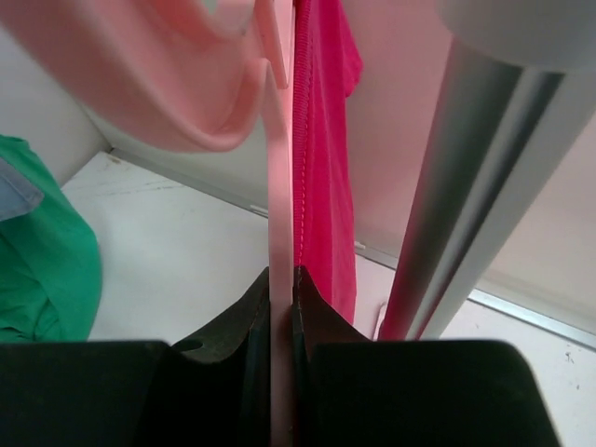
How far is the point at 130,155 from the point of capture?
823 millimetres

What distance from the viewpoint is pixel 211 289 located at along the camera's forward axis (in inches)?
25.05

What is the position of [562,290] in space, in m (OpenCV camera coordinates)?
(0.382, 0.093, 0.530)

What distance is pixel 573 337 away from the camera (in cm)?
56.6

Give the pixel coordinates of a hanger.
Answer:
(280,158)

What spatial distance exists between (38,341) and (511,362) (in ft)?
2.366

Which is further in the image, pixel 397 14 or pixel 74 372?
pixel 397 14

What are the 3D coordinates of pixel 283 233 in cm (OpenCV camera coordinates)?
(-0.5, 0.2, 11.7)

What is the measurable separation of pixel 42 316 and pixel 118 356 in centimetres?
71.6

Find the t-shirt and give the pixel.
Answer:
(325,186)

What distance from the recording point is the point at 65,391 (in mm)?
31

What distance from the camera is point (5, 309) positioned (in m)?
0.576

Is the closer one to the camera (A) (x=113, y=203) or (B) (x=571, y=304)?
(B) (x=571, y=304)

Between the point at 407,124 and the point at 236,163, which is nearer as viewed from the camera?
the point at 407,124

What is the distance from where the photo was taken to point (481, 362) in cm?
3.3

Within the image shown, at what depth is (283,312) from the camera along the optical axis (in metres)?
0.105

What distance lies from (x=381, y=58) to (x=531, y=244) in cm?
32.1

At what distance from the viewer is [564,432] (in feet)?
1.637

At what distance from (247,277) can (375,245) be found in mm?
235
